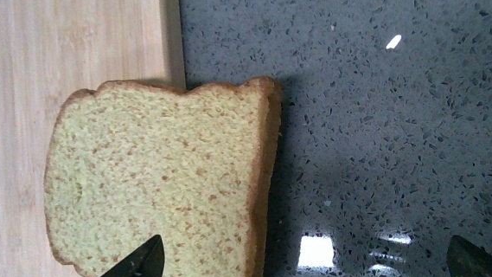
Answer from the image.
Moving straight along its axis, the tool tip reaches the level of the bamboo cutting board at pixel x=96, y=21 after 0.149 m.
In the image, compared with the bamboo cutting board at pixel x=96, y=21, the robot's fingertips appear lower.
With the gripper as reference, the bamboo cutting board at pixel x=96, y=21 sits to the left.
